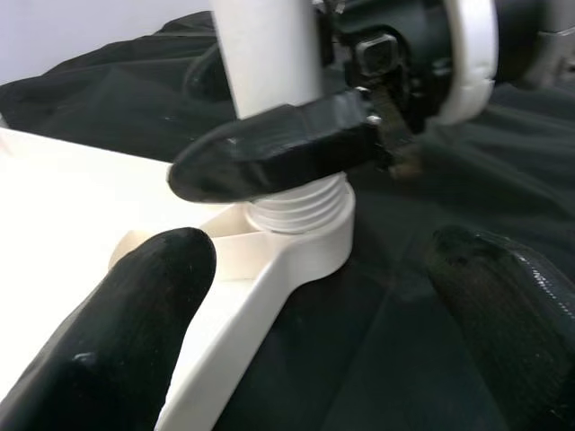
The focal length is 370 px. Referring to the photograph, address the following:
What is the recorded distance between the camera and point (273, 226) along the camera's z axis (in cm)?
17.6

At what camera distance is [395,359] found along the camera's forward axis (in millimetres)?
166

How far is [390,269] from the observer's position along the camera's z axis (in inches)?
8.06

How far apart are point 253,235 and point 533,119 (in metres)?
0.23

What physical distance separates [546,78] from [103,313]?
148 mm

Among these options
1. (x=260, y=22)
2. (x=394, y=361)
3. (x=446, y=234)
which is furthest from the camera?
(x=394, y=361)

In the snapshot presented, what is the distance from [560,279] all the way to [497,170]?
0.20m

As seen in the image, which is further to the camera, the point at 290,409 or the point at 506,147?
the point at 506,147

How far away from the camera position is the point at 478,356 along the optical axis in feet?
0.26

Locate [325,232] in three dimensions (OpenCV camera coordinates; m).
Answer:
(0.018, 0.008, 0.178)

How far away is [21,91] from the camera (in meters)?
0.43

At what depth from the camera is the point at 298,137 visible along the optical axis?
112mm

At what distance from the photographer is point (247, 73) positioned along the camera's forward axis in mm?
140

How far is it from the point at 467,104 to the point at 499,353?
8.6 centimetres

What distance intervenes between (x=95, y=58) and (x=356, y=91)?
49.1cm

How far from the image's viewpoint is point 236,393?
16.3 centimetres

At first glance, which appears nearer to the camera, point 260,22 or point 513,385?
point 513,385

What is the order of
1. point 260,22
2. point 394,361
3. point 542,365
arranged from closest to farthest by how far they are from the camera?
1. point 542,365
2. point 260,22
3. point 394,361

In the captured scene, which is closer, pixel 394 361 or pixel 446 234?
pixel 446 234

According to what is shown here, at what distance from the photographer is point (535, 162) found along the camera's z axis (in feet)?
0.79

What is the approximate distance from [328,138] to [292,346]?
0.360ft

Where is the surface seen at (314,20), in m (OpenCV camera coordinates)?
(0.010, -0.072, 0.135)

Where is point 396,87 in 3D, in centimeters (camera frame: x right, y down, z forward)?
(3.6, -4.3, 12.2)
